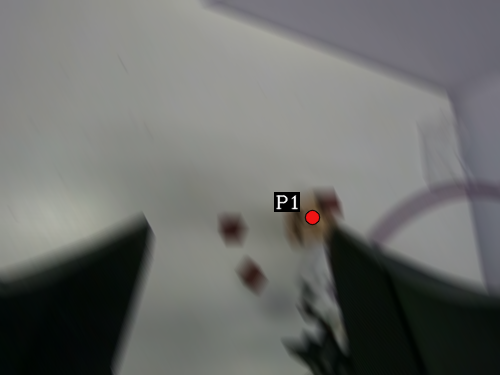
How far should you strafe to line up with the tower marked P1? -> Right by 3.9 inches
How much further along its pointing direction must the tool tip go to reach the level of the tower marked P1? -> ~7.0 inches
